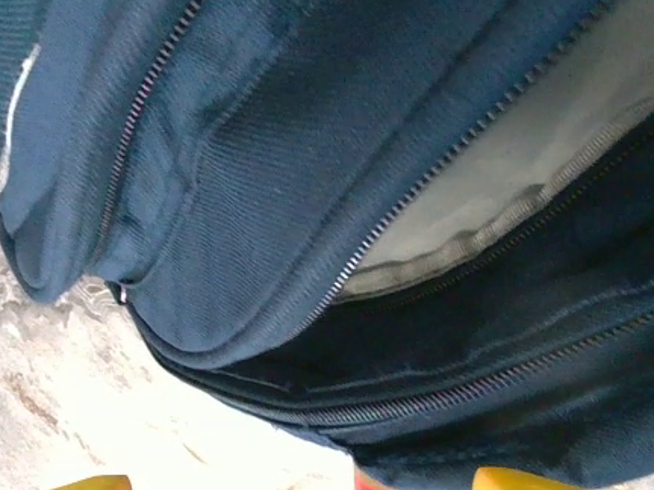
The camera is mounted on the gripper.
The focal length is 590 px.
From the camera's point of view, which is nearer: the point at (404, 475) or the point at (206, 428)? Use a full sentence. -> Of the point at (404, 475) and the point at (206, 428), the one in front from the camera's view is the point at (404, 475).
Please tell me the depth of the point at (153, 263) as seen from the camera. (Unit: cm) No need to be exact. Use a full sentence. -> The point at (153, 263) lies at roughly 16 cm from the camera.
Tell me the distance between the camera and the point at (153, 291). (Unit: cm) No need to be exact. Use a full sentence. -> The distance from the camera to the point at (153, 291) is 16 cm.
